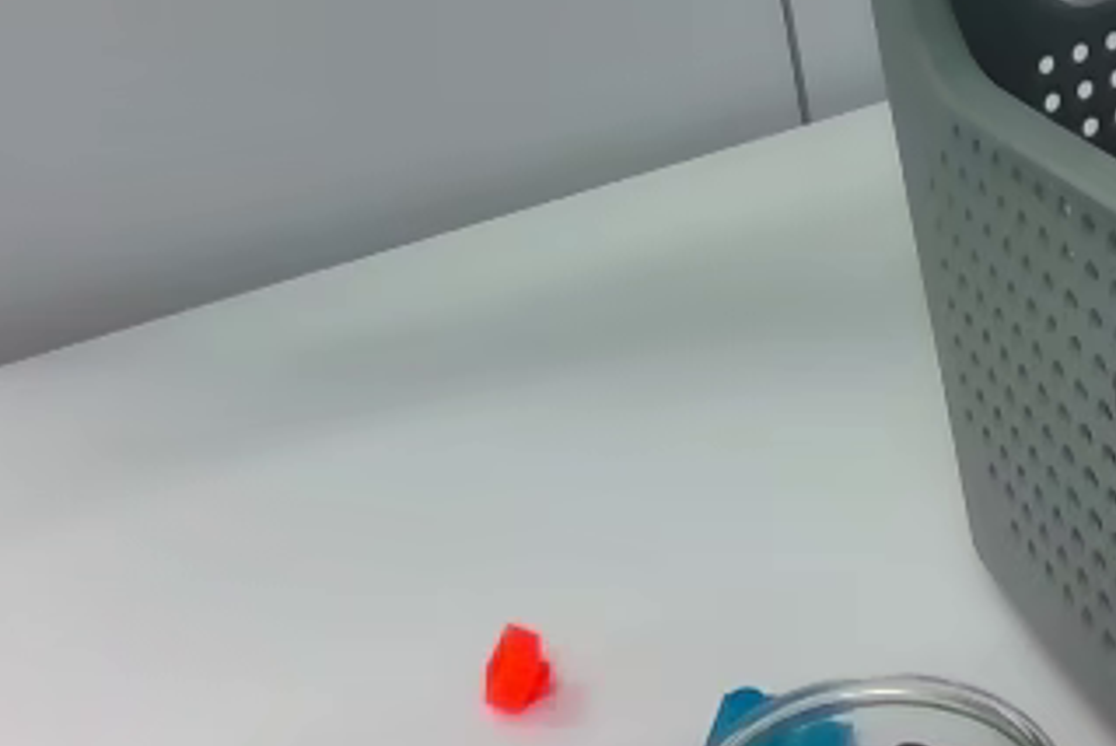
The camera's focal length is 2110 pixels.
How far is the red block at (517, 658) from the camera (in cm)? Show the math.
Physical span ≈ 2.2 cm
Opposite edges: (517, 625), (517, 712)
Span in the image = 712 - 625 = 87 px
Distance from the camera = focal length * physical span / span in the image = 2110 * 2.2 / 87 = 53.4 cm
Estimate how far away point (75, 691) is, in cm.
59.1
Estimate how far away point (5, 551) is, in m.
0.672
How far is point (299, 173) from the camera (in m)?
0.840
